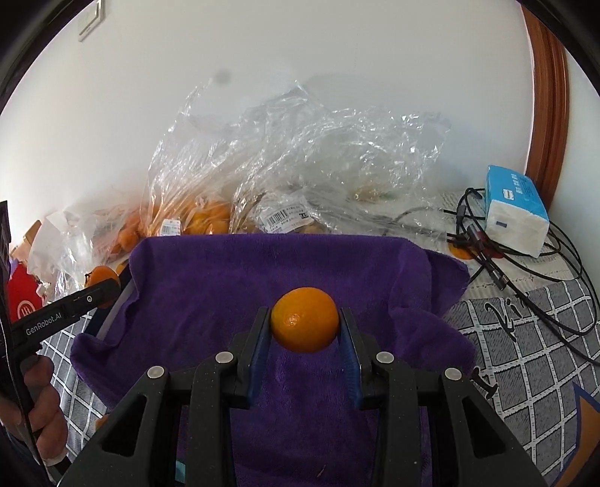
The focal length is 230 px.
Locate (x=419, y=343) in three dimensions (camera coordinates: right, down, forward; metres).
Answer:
(0.071, 0.055, 0.124)

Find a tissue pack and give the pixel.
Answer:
(516, 211)

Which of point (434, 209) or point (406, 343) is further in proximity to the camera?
point (434, 209)

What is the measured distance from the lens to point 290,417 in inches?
5.06

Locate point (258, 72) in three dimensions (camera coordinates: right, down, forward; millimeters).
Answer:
(-63, -251, 239)

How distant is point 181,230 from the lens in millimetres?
279

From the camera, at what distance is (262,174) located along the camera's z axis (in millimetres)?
279

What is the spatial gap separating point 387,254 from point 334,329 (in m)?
0.112

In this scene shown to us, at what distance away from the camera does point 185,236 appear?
25.0 cm

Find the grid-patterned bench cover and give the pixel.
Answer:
(525, 356)

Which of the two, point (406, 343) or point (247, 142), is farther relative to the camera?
point (247, 142)

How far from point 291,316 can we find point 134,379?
189 mm

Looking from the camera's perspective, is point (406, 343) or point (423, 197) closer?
point (406, 343)

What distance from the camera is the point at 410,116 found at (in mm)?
174

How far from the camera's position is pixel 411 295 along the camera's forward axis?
15.2 centimetres

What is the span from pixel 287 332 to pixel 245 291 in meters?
0.128

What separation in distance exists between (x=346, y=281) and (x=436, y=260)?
0.282ft

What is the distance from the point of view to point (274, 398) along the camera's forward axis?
0.140 meters

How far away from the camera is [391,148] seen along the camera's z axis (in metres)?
0.206

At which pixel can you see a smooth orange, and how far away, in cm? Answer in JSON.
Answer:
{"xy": [305, 319], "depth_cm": 10.1}
